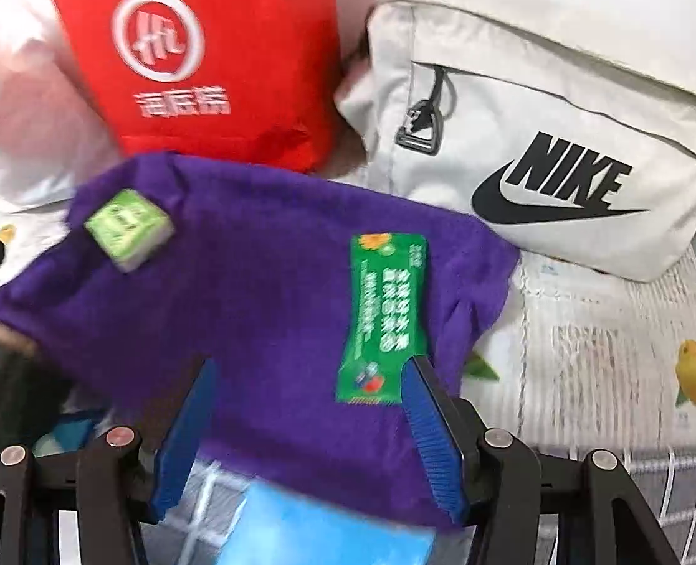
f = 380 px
From where this photo was taken, how far away is point column 152, row 312 (mm)? Answer: Its depth is about 262 millimetres.
camera to point column 212, row 265 distance pls
[mm] Answer: Maybe 287 millimetres.
So is point column 320, row 167 further from the camera than 500 millimetres, would you say? Return a boolean. Answer: False
point column 191, row 555 further from lens than point column 474, row 132
Return a boolean. Answer: False
How far away does point column 114, row 7 sit from the point where this was shot (mm)? Answer: It's about 202 millimetres away.
